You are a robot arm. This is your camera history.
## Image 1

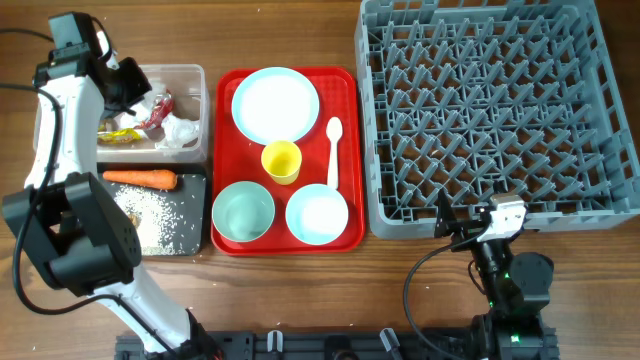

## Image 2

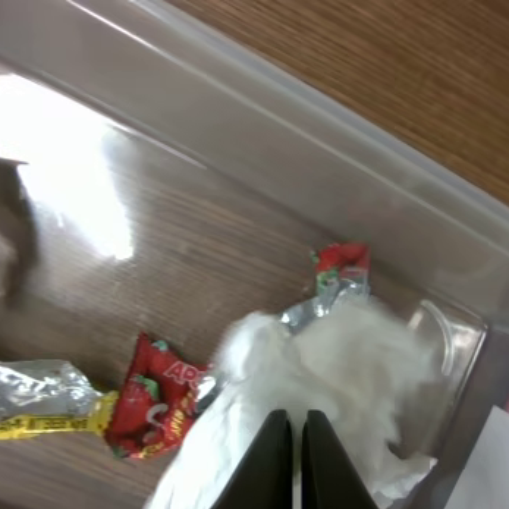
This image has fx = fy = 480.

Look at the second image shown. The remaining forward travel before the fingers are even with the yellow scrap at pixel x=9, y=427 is 44 mm.
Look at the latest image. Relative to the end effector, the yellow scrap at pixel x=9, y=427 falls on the left.
